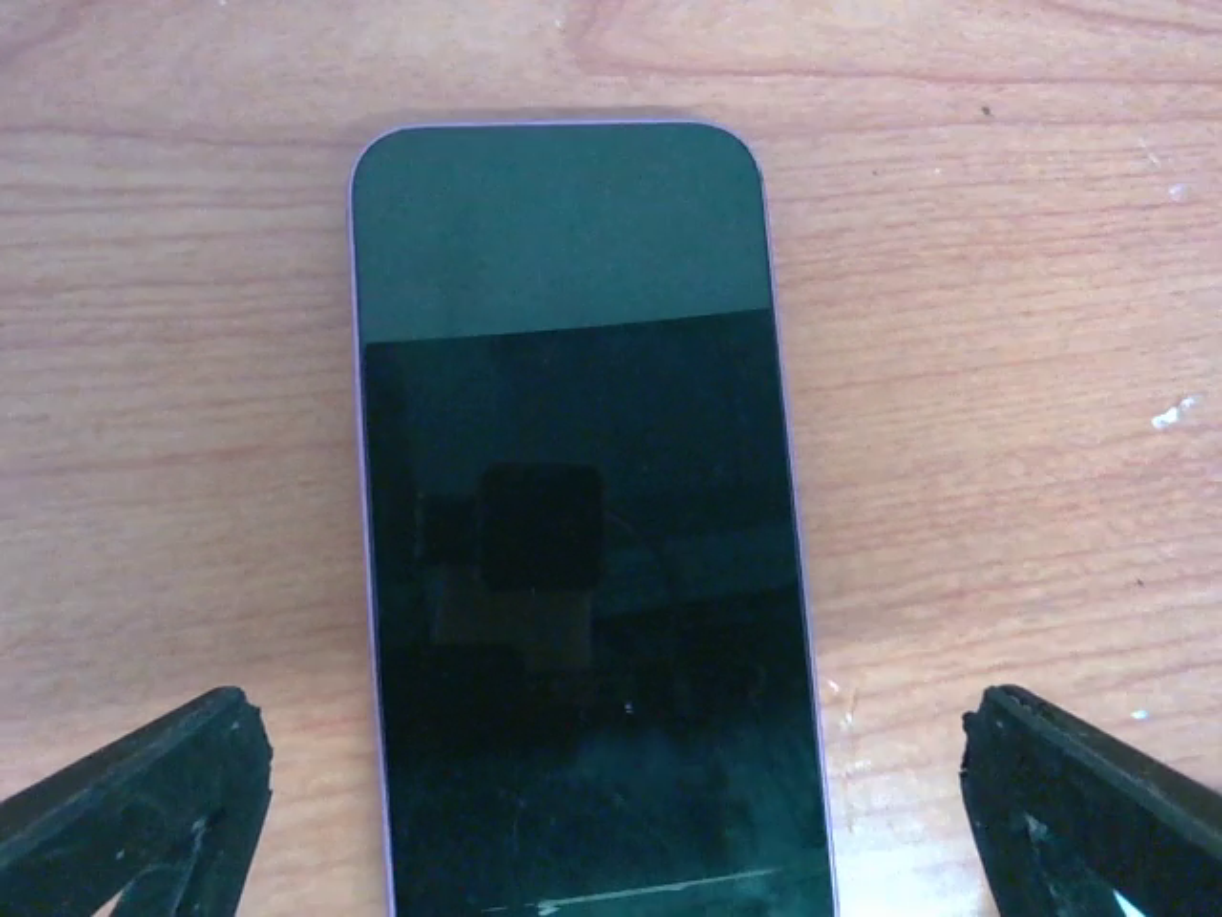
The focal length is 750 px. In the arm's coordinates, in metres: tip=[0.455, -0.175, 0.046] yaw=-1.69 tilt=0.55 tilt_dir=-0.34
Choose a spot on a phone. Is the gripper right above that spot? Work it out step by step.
Phone: pixel (587, 606)
Where the gripper would land: (593, 691)
Error right in the image ≈ -0.001 m
Error up in the image ≈ 0.014 m
Image right, in the arm's axes = (cos(yaw), sin(yaw)) = (cos(-1.69), sin(-1.69)) = (-0.119, -0.993)
Image up, in the arm's axes = (-sin(yaw), cos(yaw)) = (0.993, -0.119)
Move = error right * image right + error up * image up = -0.001 * (-0.119, -0.993) + 0.014 * (0.993, -0.119) = (0.014, -0.001) m
New position = tip + move = (0.455, -0.175) + (0.014, -0.001) = (0.469, -0.176) m
Length of the move = sqrt(0.014^2 + (-0.001)^2) = 0.014 m
Lined up (within 0.02 m)? 0.014 < 0.02, so yes
